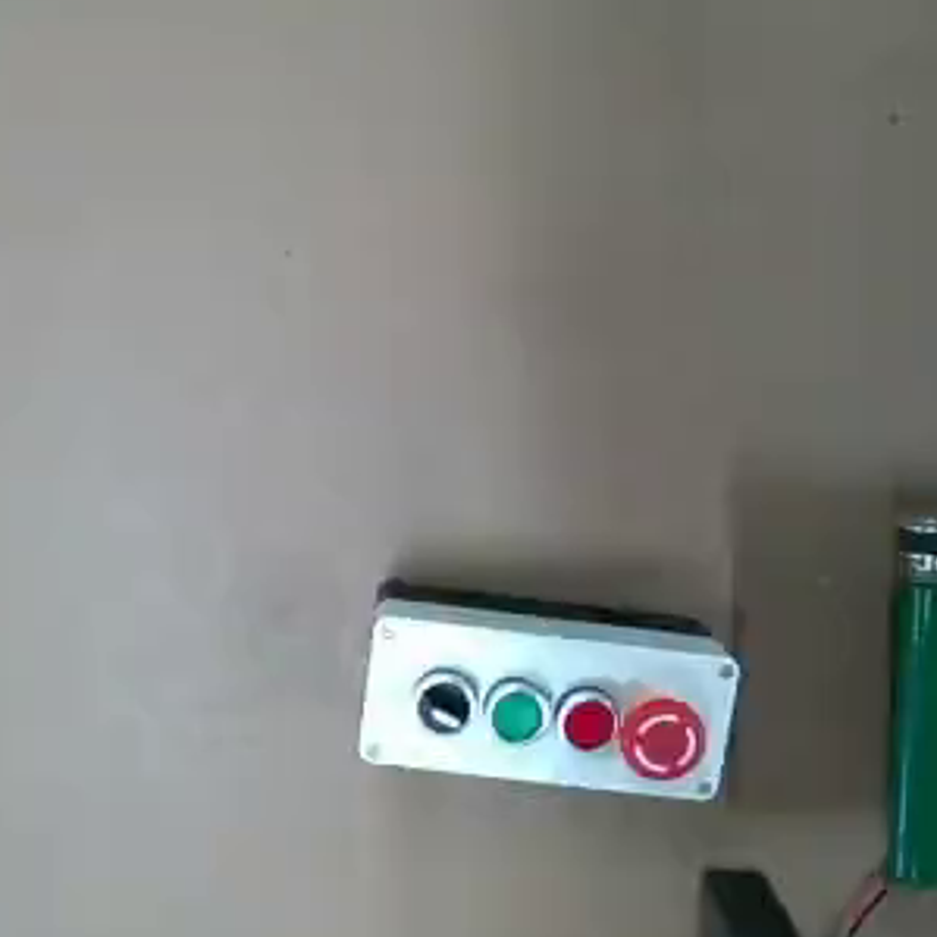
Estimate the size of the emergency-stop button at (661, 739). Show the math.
Actual size ≈ 3.7 cm
Opposite edges: (622, 739), (703, 739)
Size in pixels = 703 - 622 = 81 px
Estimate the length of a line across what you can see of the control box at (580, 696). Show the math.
Actual size ≈ 17.0 cm
Opposite edges: (367, 671), (731, 715)
Size in pixels = √((731 - 367)² + (715 - 671)²) = 367 px
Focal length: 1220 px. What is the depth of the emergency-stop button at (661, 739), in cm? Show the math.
Distance = focal length · actual size / size in pixels = 1220 · 3.7 / 81 = 55.7 cm
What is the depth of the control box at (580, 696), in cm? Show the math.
Distance = focal length · actual size / size in pixels = 1220 · 17.0 / 367 = 56.5 cm
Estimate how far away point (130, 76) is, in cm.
57.4
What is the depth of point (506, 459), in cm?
61.0
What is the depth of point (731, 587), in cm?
62.4
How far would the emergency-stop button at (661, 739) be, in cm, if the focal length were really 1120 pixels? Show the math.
Distance = focal length · actual size / size in pixels = 1120 · 3.7 / 81 = 51.2 cm
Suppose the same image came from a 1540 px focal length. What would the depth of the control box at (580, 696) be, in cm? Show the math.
Distance = focal length · actual size / size in pixels = 1540 · 17.0 / 367 = 71.3 cm
